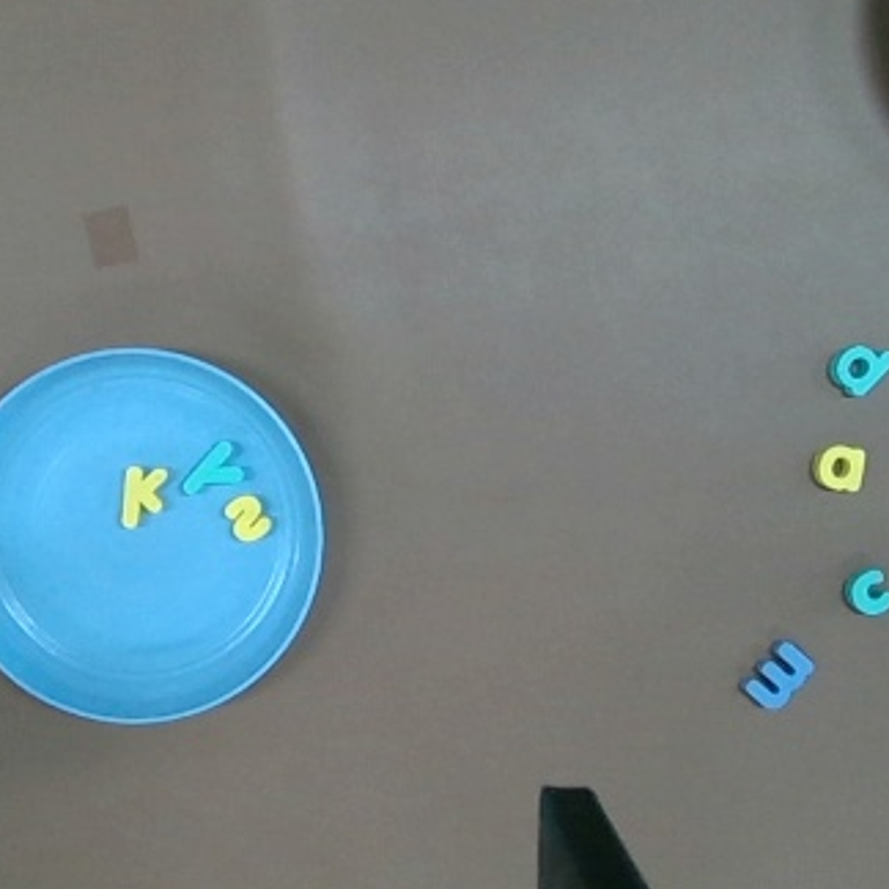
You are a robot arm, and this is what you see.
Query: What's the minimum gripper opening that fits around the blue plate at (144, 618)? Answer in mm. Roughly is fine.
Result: 197 mm.
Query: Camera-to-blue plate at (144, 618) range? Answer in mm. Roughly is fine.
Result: 575 mm.
